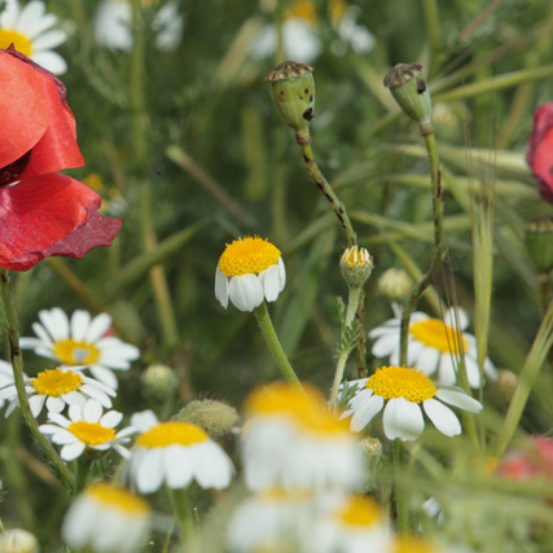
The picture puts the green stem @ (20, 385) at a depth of 12.5 inches.
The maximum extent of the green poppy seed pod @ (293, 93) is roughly 0.5 inches.
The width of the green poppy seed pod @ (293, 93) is 0.3 inches.
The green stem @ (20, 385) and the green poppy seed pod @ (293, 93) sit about 2.9 inches from each other.
